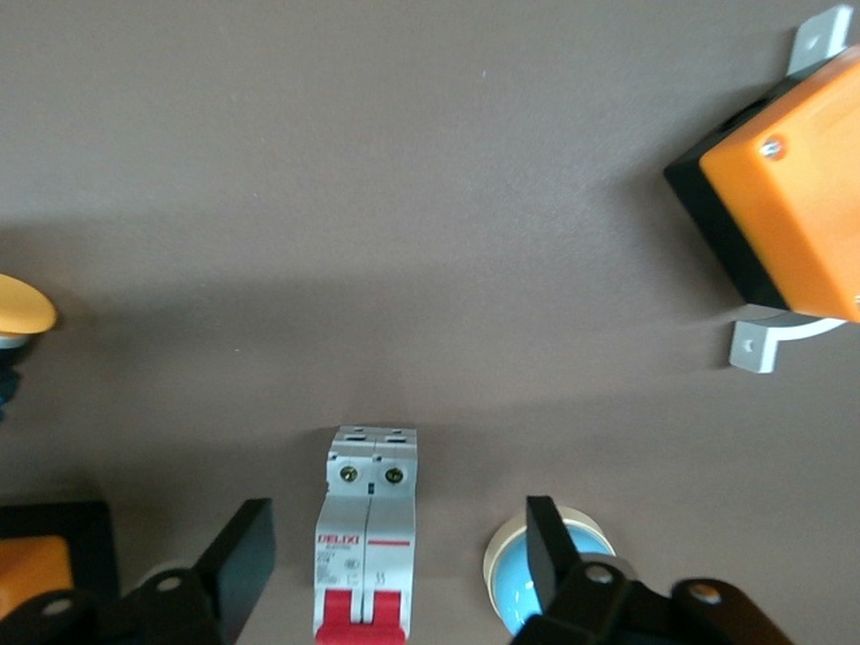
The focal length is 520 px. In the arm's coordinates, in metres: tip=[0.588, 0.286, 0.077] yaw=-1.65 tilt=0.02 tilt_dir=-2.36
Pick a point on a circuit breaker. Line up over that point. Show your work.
Circuit breaker: at (367, 535)
Where the gripper would land: (403, 462)
Offset right in the image ≈ -0.013 m
Offset up in the image ≈ -0.017 m
Image right, in the arm's axes = (cos(yaw), sin(yaw)) = (cos(-1.65), sin(-1.65)) = (-0.079, -0.997)
Image up, in the arm's axes = (-sin(yaw), cos(yaw)) = (0.997, -0.079)
Move = offset right × image right + offset up × image up = -0.013 × (-0.079, -0.997) + (-0.017) × (0.997, -0.079) = (-0.016, 0.014) m
Target = tip + move = (0.588, 0.286) + (-0.016, 0.014) = (0.572, 0.300) m
Length of the move = √((-0.016)² + 0.014²) = 0.021 m
Lined up to begin with (within 0.02 m)? 0.021 ≥ 0.02, so no
